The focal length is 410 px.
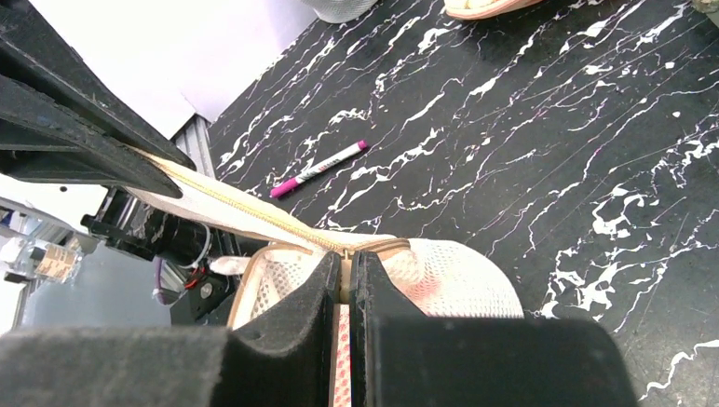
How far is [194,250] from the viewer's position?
0.52 m

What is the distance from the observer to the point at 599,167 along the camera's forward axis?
0.31 m

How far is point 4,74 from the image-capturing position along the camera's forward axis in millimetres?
142

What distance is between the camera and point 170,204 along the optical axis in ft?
0.57

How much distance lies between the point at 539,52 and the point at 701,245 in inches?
9.04

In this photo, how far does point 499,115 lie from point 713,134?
16.4 cm

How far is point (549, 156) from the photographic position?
339 millimetres

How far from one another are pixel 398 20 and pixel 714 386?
19.95 inches

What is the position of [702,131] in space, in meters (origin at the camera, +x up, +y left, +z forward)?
(0.052, -0.247, 0.281)

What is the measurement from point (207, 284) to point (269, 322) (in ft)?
1.58

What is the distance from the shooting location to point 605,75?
0.34 meters

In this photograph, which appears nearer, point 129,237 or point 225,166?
point 129,237

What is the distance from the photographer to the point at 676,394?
227 mm

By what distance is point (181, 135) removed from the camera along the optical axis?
785 millimetres

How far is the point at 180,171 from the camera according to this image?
16.3cm

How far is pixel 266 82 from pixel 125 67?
228 millimetres

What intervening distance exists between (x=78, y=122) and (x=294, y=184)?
363 mm

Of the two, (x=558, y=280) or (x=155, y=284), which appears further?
(x=155, y=284)

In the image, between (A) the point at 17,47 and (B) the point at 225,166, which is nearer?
(A) the point at 17,47

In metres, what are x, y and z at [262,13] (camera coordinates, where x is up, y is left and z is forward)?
(0.321, 0.164, 0.691)

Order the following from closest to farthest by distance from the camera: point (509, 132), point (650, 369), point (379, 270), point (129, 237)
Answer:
point (379, 270)
point (650, 369)
point (509, 132)
point (129, 237)

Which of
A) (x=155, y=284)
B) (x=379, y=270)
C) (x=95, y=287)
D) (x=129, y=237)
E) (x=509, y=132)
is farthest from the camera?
(x=95, y=287)

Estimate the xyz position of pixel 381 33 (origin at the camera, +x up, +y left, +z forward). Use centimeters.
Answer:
(23.4, -3.1, 55.9)
